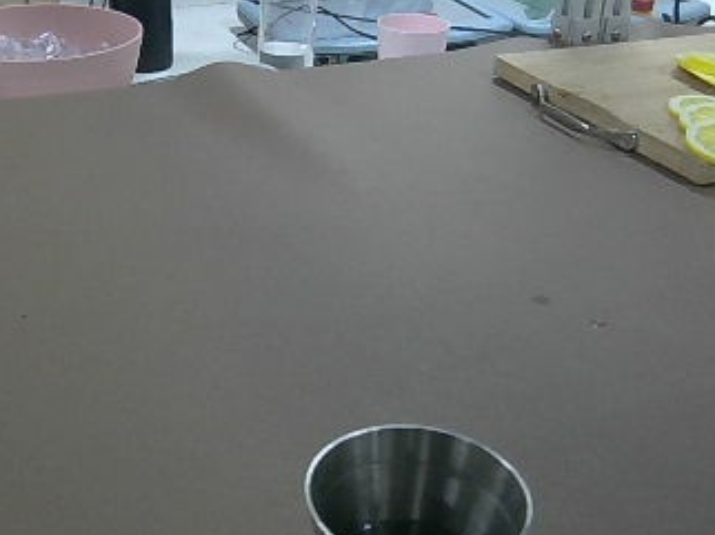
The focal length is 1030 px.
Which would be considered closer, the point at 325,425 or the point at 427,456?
the point at 427,456

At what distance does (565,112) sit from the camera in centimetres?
78.0

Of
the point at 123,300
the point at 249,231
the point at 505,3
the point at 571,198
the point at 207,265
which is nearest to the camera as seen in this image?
the point at 123,300

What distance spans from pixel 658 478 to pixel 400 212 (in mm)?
247

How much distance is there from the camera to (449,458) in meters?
0.24

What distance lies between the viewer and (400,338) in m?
0.49

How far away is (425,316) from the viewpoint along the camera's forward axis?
0.51 metres

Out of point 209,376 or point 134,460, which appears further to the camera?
point 209,376

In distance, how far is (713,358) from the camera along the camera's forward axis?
0.49 metres

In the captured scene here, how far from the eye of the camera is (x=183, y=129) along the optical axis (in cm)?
71.5

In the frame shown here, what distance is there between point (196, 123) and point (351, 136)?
0.11m

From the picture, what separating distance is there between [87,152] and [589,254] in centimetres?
32.5

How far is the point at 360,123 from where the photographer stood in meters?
0.74

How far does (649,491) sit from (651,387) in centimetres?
7.4

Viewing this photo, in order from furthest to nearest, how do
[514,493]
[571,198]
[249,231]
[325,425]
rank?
[571,198] → [249,231] → [325,425] → [514,493]

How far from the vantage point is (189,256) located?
552 millimetres

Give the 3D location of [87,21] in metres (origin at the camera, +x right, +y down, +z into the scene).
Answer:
(-0.271, -0.248, 1.014)

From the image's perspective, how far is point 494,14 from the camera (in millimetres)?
1310

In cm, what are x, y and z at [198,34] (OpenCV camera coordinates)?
(-20.0, -29.4, 128.1)

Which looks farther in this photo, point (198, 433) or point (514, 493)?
point (198, 433)

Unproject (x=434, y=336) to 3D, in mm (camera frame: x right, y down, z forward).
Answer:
(36, 33, 497)

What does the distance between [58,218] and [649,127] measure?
1.302 feet

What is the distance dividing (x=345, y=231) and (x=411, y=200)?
0.06 meters
